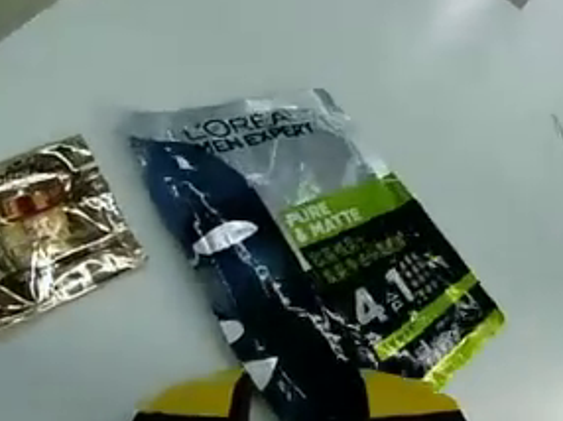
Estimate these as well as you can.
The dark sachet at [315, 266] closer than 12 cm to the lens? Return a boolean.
false
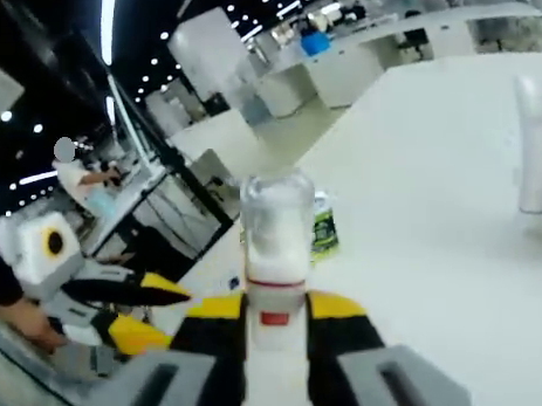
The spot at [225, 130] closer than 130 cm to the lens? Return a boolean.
false
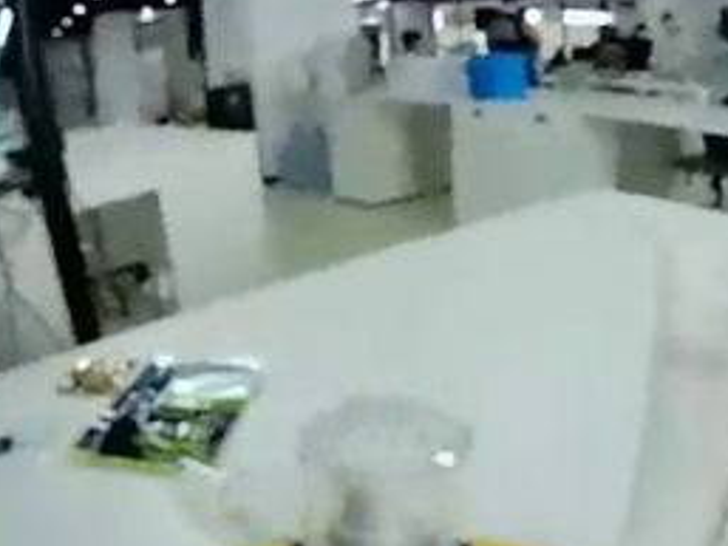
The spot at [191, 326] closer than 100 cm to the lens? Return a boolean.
true
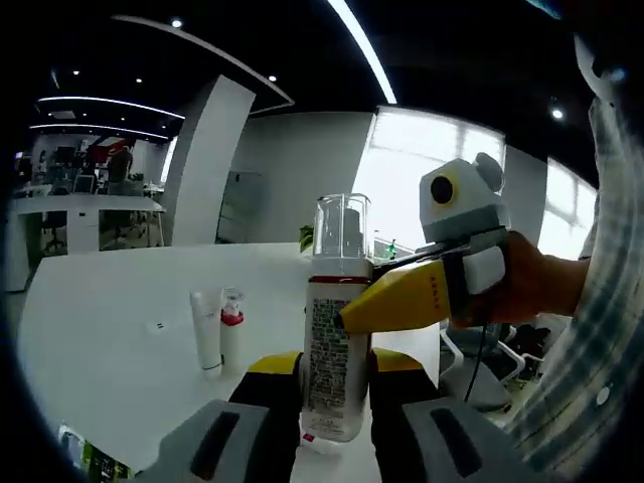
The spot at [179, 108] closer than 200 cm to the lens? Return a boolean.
false
